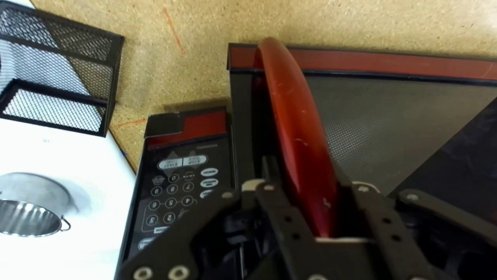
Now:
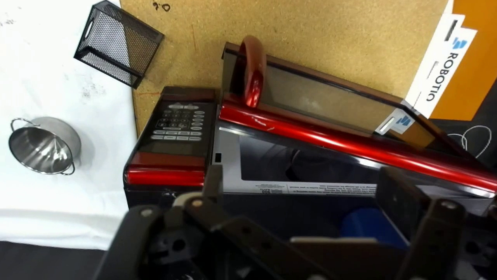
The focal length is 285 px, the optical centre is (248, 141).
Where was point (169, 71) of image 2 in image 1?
[151, 88]
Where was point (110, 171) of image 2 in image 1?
[117, 211]
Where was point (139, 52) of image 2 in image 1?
[95, 72]
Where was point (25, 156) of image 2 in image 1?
[5, 224]
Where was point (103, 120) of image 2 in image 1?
[83, 164]
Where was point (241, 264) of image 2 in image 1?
on the gripper
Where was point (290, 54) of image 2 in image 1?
[343, 22]
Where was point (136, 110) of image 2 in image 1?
[121, 145]
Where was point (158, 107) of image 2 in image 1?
[142, 171]
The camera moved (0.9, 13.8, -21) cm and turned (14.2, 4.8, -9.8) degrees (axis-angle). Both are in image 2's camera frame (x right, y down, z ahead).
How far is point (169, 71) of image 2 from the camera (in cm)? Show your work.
In image 1: (151, 88)
Lens distortion: small
Without the rotation = (151, 88) rotated by (-14.2, -4.8, 9.8) degrees = (131, 141)
Shift in y = 141 − 71 = 70 px
Pixels from centre = 141 − 141 = 0 px
Depth = (focal length × move down − pixels from centre × move ahead) / shift = (285 × 13.8 − 0 × (-21)) / 70 = (3933 − 0) / 70 = 3933 / 70 = 56.2 cm
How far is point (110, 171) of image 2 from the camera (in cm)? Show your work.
In image 1: (117, 211)
Lens distortion: small
Without the rotation = (117, 211) rotated by (-14.2, -4.8, 9.8) degrees = (55, 268)
Shift in y = 268 − 171 = 97 px
Pixels from centre = 268 − 141 = 127 px
Depth = (focal length × move down − pixels from centre × move ahead) / shift = (285 × 13.8 − 127 × (-21)) / 97 = (3933 − (-2667)) / 97 = 6600 / 97 = 68.0 cm
